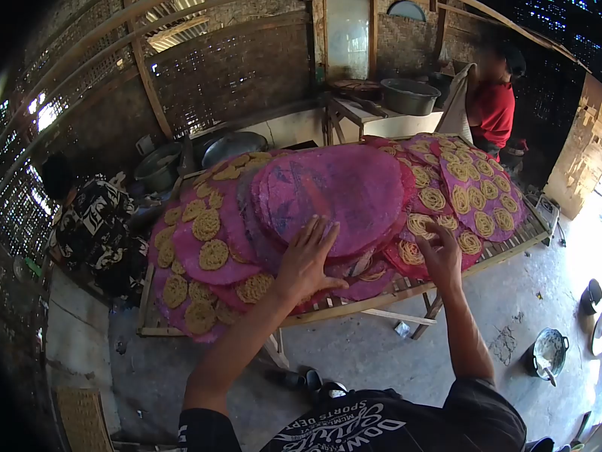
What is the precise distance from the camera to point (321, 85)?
1.512 meters

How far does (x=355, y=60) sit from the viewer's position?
1476 mm

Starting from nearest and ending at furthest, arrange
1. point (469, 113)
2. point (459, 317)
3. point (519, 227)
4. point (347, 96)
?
point (459, 317) < point (519, 227) < point (469, 113) < point (347, 96)

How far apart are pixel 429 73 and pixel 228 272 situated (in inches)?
91.62

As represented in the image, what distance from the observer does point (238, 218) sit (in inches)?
20.54

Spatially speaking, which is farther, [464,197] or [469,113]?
[469,113]

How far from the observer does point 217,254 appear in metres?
0.494

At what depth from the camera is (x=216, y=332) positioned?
407 millimetres

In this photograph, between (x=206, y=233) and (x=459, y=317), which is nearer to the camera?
(x=459, y=317)

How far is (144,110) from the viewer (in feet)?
3.755

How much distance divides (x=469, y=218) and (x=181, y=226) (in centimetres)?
75.0

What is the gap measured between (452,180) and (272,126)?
4.717 feet

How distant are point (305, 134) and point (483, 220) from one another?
154.4cm

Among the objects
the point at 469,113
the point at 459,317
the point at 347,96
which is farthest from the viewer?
the point at 347,96

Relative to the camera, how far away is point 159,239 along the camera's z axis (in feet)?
1.866

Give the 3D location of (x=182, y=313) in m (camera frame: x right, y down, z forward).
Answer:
(-0.267, 0.191, 0.440)

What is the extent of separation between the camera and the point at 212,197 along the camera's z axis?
1.896 ft

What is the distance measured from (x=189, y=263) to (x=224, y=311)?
148 millimetres

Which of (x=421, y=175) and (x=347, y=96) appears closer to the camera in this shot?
(x=421, y=175)

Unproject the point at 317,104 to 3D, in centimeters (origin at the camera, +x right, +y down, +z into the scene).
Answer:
(10.8, -92.5, 158.5)

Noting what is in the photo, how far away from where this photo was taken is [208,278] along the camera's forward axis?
0.471m

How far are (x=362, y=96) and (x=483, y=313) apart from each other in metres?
1.637

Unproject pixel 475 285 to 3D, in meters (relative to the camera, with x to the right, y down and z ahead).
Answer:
(1.202, 0.425, 1.229)
